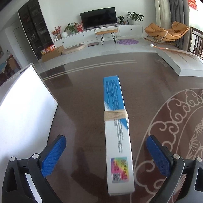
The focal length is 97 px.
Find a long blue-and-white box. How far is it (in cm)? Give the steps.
Pixel: (117, 140)
Edges: (105, 136), (129, 134)
Span in the image = √((129 − 105)² + (136 − 134)²) = 24 px
Actual span ≈ 2.2 cm
Depth = focal length × actual span / span in the image = 97 × 2.2 / 24 = 8.9 cm
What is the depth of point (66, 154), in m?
0.12
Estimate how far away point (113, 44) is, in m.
1.81
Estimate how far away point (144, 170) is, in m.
0.09
